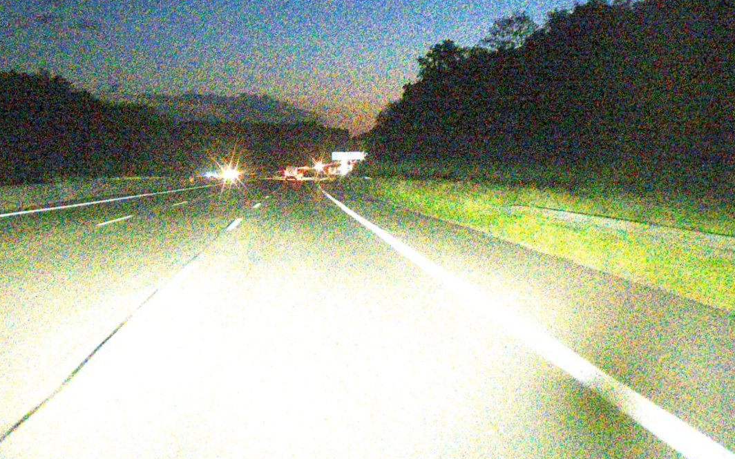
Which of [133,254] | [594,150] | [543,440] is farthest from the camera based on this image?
[594,150]

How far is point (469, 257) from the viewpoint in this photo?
20.9 meters

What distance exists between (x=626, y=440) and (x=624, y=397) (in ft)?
4.15

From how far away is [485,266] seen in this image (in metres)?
19.1

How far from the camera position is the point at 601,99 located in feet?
119

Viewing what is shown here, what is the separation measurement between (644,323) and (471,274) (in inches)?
221

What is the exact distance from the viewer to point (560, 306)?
43.8 feet

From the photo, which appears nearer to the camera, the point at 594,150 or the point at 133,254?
the point at 133,254

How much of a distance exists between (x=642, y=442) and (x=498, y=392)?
151 centimetres

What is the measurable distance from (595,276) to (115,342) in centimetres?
966

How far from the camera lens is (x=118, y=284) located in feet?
48.2

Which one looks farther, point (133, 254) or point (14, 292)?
point (133, 254)

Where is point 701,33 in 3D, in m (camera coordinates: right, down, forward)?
(8.25, -4.63, 27.79)

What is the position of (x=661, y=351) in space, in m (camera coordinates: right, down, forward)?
(2.60, 1.02, 10.07)

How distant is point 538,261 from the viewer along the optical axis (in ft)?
65.3

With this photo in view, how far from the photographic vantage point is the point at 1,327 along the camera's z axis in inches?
412

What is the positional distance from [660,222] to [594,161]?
18.7 m

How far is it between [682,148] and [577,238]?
10.1 meters

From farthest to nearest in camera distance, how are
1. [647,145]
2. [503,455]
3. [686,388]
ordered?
1. [647,145]
2. [686,388]
3. [503,455]

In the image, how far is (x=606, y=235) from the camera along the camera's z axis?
19.8 m

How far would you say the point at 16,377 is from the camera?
26.2ft

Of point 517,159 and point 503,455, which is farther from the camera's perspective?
point 517,159

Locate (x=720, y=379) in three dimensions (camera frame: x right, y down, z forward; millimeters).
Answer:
(2703, 1097, 8776)
